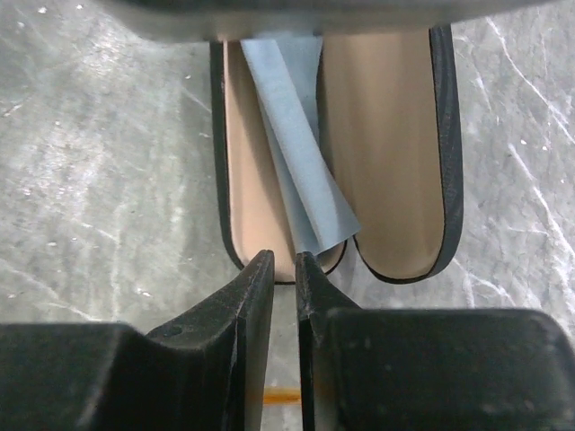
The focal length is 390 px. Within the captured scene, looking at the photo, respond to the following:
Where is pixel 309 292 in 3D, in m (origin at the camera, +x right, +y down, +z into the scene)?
(0.006, 0.020, 0.100)

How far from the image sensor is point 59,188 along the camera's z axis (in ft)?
0.545

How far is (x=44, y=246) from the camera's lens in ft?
0.530

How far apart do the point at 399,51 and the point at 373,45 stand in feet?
0.053

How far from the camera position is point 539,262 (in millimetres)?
216

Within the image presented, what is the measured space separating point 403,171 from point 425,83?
0.105ft

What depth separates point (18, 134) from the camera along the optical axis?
6.52 inches

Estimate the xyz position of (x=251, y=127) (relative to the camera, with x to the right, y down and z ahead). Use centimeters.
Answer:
(-1.6, -3.9, 17.6)

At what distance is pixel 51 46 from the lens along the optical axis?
0.174 m

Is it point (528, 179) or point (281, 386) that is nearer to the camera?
point (281, 386)

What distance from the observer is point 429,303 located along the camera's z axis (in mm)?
197

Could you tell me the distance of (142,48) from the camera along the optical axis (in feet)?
0.601

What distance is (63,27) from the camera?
0.176 meters

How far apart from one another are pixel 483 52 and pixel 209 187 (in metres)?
0.184

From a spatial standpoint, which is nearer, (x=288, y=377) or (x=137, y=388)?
(x=137, y=388)

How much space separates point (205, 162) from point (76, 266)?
70mm

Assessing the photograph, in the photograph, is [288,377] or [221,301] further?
[288,377]

